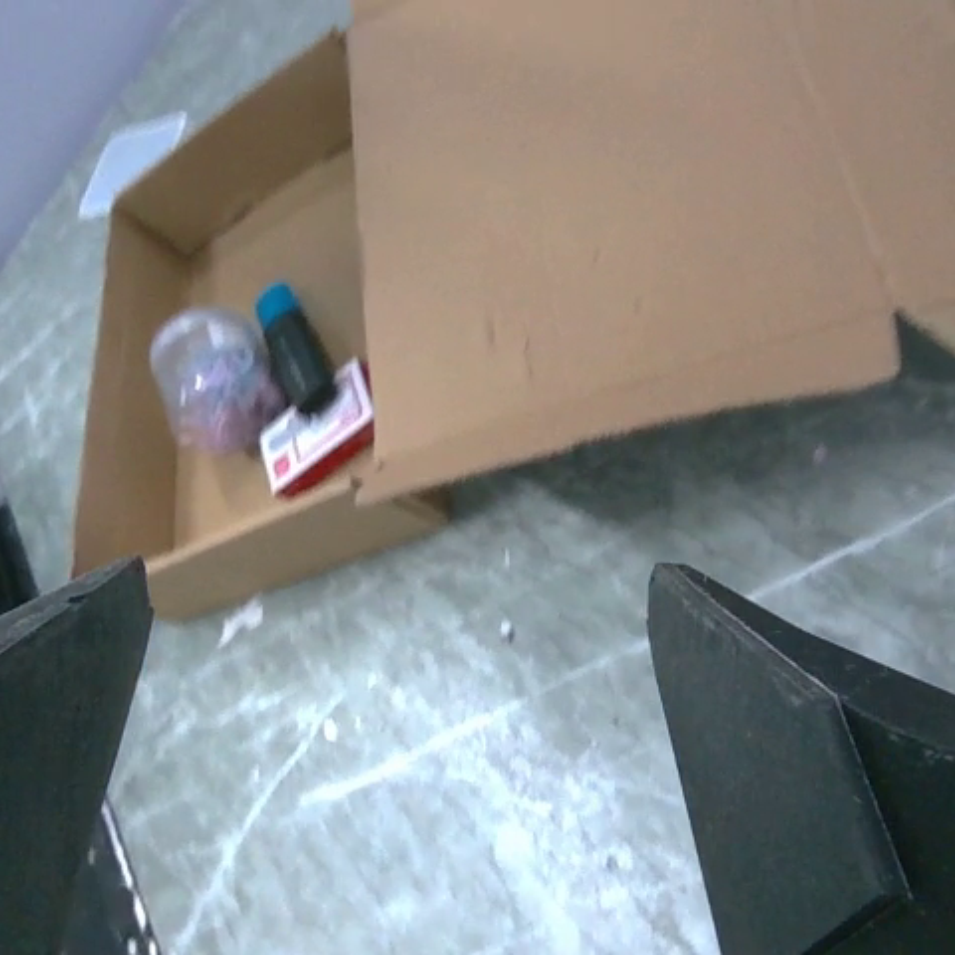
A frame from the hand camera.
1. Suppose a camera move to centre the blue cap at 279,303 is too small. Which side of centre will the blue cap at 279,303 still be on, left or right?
left
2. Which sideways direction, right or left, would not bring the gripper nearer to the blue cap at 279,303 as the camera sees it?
right
